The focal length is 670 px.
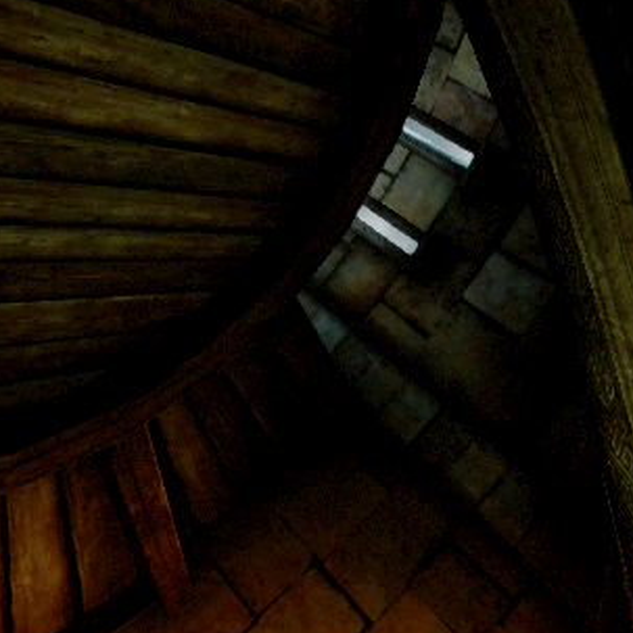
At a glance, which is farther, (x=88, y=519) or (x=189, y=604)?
(x=189, y=604)

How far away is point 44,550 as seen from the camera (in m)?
4.19

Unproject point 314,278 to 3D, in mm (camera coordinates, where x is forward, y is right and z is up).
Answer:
(6557, -18, 365)

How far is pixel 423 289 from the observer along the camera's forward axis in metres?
6.04

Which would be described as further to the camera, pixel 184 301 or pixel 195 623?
pixel 195 623

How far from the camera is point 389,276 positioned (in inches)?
245

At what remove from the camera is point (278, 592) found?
525 cm

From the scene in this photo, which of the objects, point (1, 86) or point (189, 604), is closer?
point (1, 86)

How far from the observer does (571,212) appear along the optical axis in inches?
110

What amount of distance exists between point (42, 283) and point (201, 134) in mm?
869

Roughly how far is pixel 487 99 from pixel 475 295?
5.51ft

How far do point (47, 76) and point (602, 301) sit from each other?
225 cm

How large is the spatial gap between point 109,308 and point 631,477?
227cm

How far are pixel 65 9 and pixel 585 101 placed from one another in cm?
206

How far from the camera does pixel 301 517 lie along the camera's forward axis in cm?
559

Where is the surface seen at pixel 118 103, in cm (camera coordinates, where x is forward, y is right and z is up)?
(240, -71, 76)

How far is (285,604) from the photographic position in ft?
17.0

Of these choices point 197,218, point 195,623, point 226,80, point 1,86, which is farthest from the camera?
point 195,623

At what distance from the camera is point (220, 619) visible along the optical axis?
16.8 feet

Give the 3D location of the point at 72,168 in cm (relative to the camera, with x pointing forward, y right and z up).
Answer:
(242, -88, 53)

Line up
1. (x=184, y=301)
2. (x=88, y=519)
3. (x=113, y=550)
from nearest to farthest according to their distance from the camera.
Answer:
(x=184, y=301)
(x=88, y=519)
(x=113, y=550)

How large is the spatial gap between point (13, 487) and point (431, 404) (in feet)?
11.6

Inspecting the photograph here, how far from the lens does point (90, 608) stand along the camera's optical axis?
5.06m
